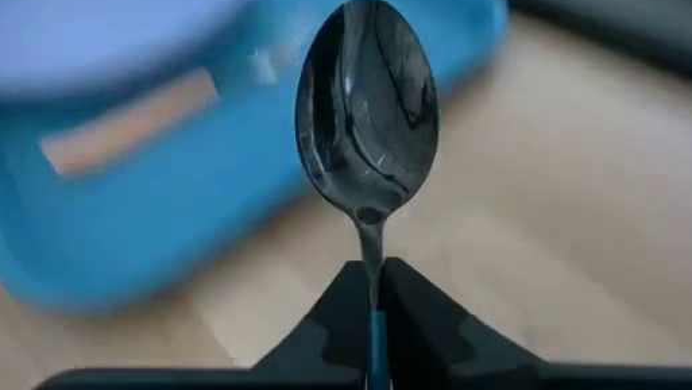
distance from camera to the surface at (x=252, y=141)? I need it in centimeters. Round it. It's roughly 25 centimeters from the lens.
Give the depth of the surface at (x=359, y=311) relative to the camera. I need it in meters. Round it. Roughly 0.08 meters.
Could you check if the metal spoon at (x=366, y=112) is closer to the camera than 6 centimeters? no
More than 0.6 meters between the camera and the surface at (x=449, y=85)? no
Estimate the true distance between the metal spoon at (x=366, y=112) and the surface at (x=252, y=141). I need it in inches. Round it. roughly 6 inches
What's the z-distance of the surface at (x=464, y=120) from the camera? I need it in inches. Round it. About 10 inches.
